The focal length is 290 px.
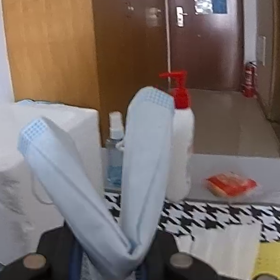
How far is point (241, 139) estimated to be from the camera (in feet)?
7.855

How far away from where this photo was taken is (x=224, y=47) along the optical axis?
11.726 feet

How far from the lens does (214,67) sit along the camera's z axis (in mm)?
3715

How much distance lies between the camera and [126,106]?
6.720 feet

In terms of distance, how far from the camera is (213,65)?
146.10 inches

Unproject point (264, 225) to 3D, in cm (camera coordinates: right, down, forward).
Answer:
(18.5, 12.5, 37.8)

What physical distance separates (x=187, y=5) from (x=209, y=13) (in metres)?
0.306

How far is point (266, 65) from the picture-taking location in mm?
2837

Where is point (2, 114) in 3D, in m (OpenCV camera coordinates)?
(-0.206, -0.039, 0.397)

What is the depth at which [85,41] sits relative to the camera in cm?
142.4

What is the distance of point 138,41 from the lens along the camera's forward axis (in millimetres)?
2260

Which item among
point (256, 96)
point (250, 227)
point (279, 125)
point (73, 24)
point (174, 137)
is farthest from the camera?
point (256, 96)

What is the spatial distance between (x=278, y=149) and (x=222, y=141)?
49.3 cm

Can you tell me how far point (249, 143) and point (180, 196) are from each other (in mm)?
2083

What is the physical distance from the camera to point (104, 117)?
1.630 m

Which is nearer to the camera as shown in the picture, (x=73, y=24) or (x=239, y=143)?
(x=73, y=24)

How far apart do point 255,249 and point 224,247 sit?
4.0 cm

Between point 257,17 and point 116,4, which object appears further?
point 257,17

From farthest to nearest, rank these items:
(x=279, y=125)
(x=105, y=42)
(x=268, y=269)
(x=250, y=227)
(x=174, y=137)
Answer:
(x=279, y=125) → (x=105, y=42) → (x=174, y=137) → (x=250, y=227) → (x=268, y=269)

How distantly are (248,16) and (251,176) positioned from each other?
3507mm

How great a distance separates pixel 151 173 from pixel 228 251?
0.843ft

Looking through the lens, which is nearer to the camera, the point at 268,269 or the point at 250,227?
the point at 268,269

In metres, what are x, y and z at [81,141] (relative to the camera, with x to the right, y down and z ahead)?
(-0.070, 0.002, 0.340)
